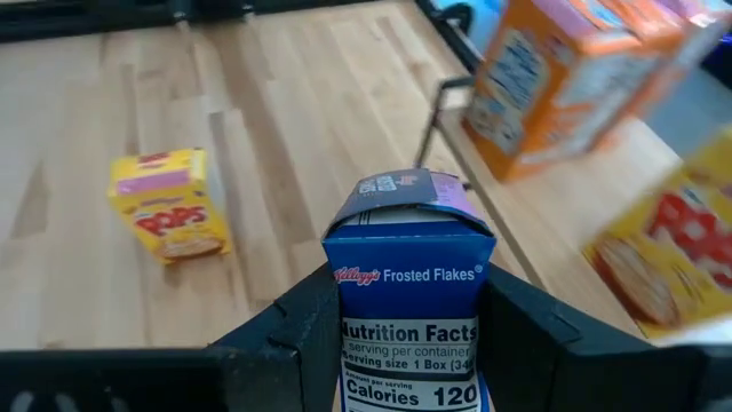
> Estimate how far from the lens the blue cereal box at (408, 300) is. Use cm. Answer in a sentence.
The blue cereal box at (408, 300) is at a depth of 8.7 centimeters.
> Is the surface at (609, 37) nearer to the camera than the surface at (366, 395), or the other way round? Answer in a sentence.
Of the surface at (366, 395) and the surface at (609, 37), the one in front from the camera's view is the surface at (366, 395).
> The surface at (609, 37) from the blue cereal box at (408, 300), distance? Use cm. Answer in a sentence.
Measured point to point, the surface at (609, 37) and the blue cereal box at (408, 300) are 20.2 centimeters apart.
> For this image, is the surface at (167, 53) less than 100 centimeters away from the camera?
Yes
